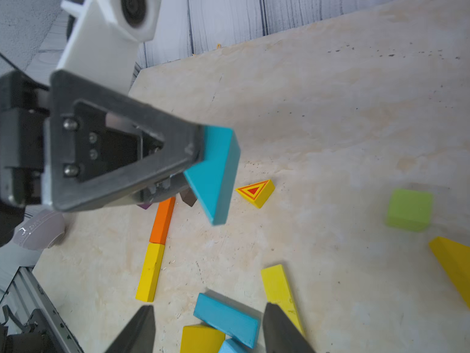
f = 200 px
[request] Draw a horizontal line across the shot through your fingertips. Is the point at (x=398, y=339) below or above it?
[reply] Below.
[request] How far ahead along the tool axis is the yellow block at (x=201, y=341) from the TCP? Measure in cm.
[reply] 8.5 centimeters.
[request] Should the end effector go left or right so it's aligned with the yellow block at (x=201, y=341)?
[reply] Left.
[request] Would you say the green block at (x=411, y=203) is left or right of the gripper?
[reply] Right.
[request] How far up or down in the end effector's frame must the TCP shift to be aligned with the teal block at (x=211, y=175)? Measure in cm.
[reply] Up: 5.5 centimeters.
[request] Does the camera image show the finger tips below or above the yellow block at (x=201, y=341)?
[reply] Above.
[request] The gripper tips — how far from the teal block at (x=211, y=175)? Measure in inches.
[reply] 2.3 inches.
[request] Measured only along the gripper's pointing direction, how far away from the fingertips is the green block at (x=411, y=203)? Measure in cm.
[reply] 10.9 centimeters.
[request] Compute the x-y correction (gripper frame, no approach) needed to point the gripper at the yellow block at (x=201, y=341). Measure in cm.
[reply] Left: 1.3 centimeters; down: 17.5 centimeters.
